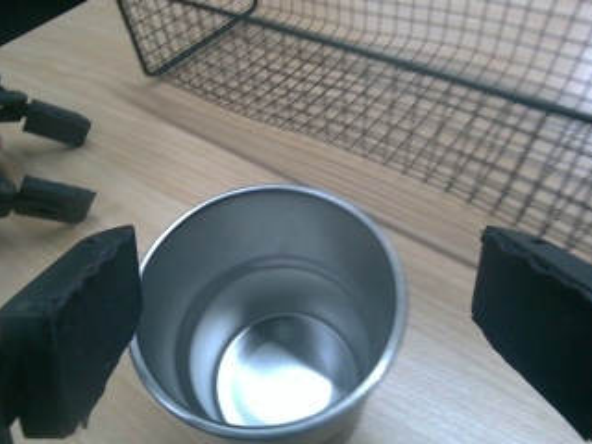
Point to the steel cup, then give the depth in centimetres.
(x=267, y=309), 18cm
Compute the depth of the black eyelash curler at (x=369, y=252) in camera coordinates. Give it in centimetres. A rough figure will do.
no black eyelash curler visible
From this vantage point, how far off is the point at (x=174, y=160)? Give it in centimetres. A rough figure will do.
27cm
